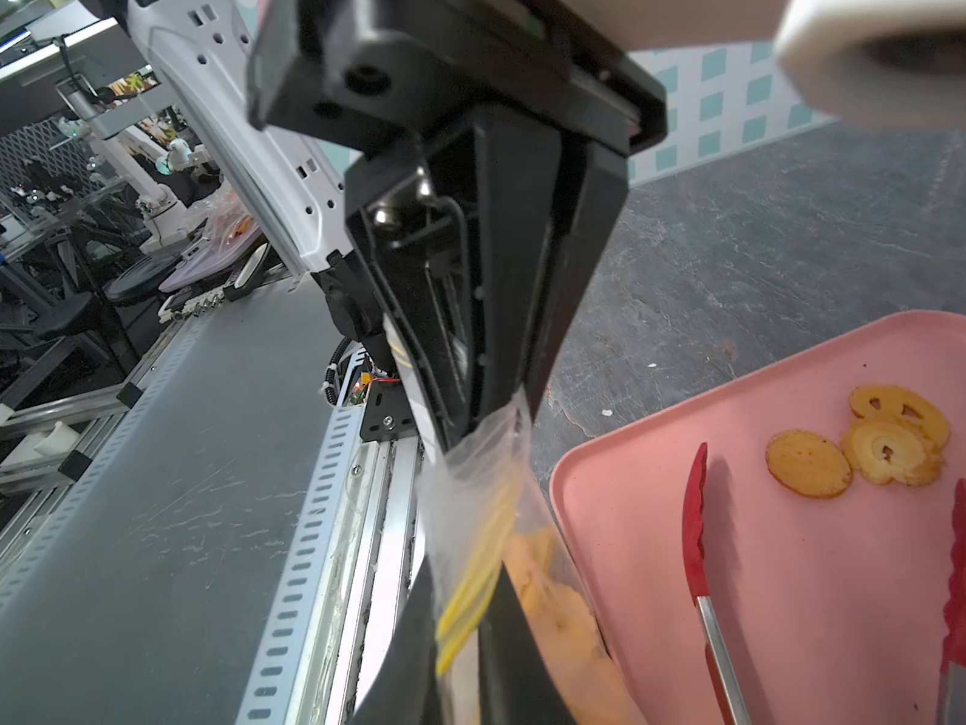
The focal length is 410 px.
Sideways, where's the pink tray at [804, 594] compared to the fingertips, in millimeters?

Close to 180 mm to the right.

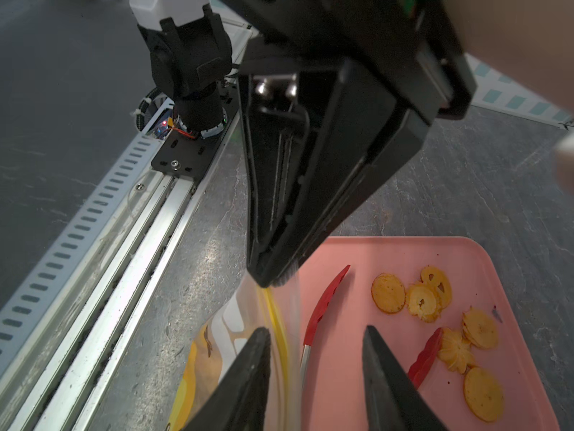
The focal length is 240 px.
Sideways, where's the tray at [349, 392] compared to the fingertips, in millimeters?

Close to 32 mm to the right.

